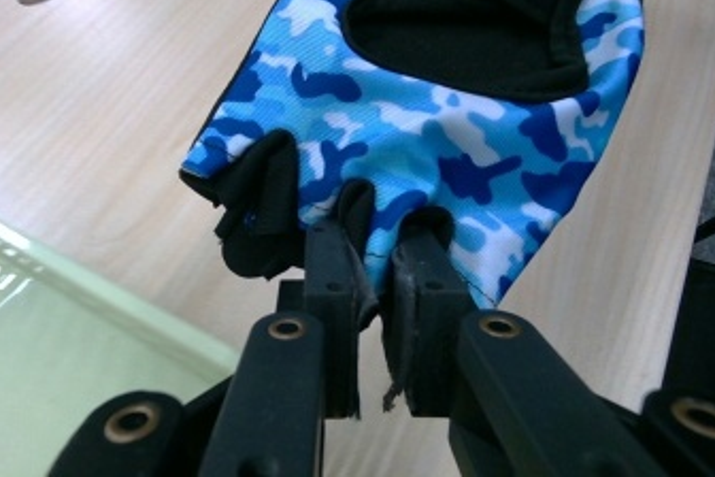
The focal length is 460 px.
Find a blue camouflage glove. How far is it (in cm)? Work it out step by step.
Location: (426, 92)
Endpoints: (198, 136), (609, 136)
Size in pixels = 609 − 198 = 411 px
True size ≈ 8.4 cm
Depth = focal length × true size ÷ size in pixels = 460 × 8.4 ÷ 411 = 9.4 cm
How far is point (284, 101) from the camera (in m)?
0.091
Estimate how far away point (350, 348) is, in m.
0.072
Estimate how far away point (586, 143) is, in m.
0.094
